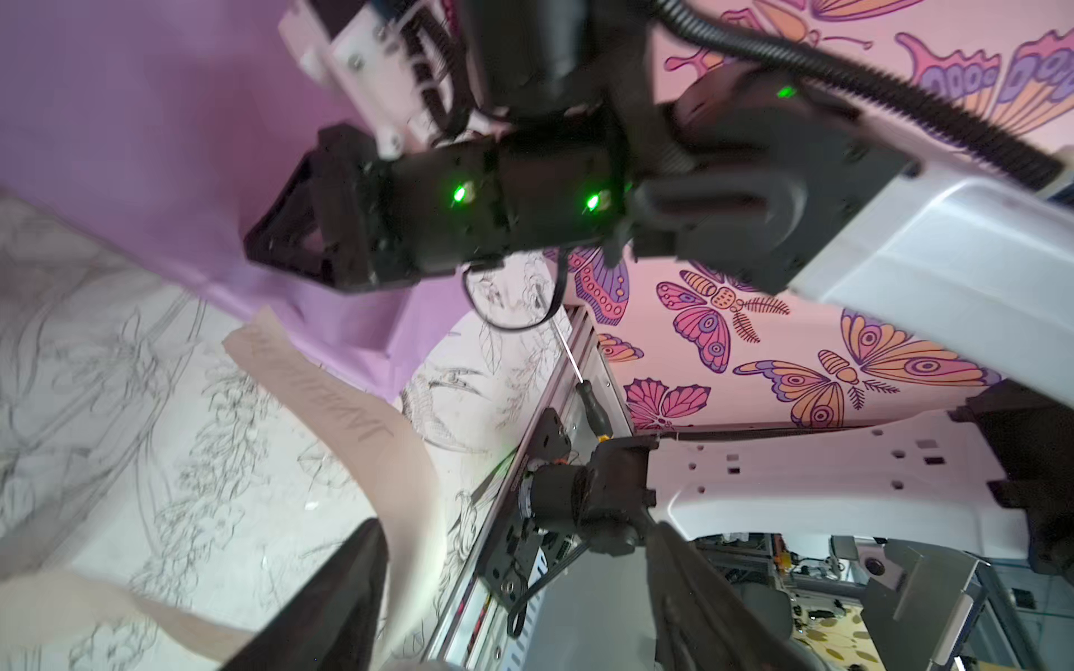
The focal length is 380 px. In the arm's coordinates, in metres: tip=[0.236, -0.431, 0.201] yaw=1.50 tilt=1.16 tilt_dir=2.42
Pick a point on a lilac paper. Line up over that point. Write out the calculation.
Lilac paper: at (162, 110)
Spot straight below the gripper: (214, 511)
Offset right in the image ~ -0.070 m
Offset up in the image ~ 0.190 m
Image right, in the arm's axes = (cos(yaw), sin(yaw)) = (cos(1.50), sin(1.50)) = (0.071, 0.997)
Image up, in the arm's axes = (-sin(yaw), cos(yaw)) = (-0.997, 0.071)
Move = offset right * image right + offset up * image up = -0.070 * (0.071, 0.997) + 0.190 * (-0.997, 0.071) = (-0.194, -0.056) m
Target = tip + move = (0.236, -0.431) + (-0.194, -0.056) = (0.042, -0.487) m
Length of the move = sqrt((-0.194)**2 + (-0.056)**2) = 0.202 m
Lined up already (within 0.02 m)? 0.202 >= 0.02, so no
